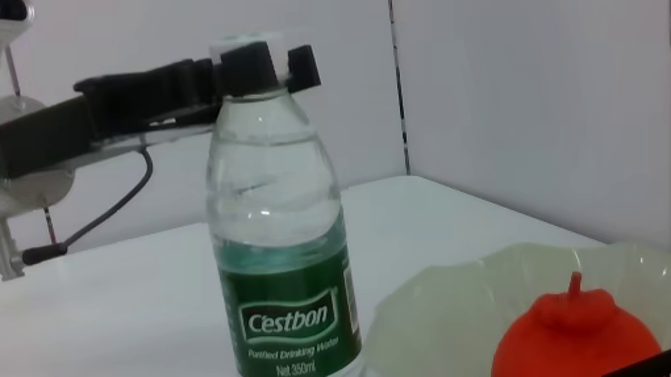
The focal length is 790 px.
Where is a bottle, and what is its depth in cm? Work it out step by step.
Pixel: (278, 229)
Endpoints: (213, 244), (343, 223)
Apparent size = √((343 − 213)² + (244 − 223)²) = 132 px
True size ≈ 6.2 cm
Depth = focal length × true size ÷ apparent size = 790 × 6.2 ÷ 132 = 37.1 cm
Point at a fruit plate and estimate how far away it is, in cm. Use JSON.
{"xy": [436, 332], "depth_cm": 47.9}
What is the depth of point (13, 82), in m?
0.77
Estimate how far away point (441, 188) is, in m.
0.90
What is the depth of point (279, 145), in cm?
36.1
